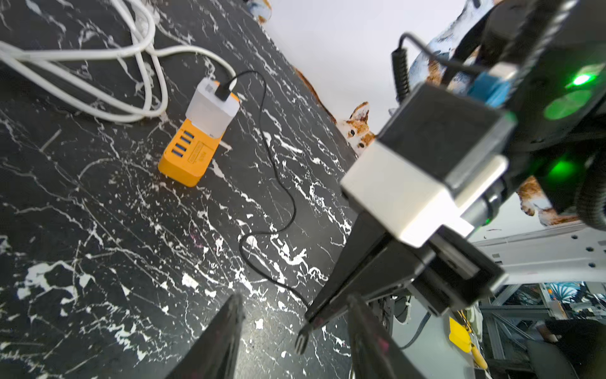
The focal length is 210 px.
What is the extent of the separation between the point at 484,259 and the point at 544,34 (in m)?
0.093

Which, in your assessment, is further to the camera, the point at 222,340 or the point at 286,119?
the point at 286,119

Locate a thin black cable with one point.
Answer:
(294, 203)

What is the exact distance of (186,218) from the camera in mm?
261

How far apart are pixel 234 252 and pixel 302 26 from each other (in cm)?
54.6

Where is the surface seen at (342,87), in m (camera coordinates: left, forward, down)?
(-0.129, 0.593, -0.254)

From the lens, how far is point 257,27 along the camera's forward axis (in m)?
0.521

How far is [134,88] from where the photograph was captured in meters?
0.276

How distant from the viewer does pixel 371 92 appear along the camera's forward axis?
1.880 ft

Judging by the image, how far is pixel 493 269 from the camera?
0.106 metres

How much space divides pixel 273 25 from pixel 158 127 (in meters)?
0.457

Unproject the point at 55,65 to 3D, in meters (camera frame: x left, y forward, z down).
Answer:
(0.263, 0.230, -0.122)

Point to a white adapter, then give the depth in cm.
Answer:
[212,105], 25.3 cm

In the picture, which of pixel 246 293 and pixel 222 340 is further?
pixel 246 293

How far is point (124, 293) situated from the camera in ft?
0.660

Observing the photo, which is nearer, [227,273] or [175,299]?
[175,299]

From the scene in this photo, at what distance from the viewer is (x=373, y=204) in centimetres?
7.0

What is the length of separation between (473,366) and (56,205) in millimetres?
1001

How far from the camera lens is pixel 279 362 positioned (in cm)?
27.3
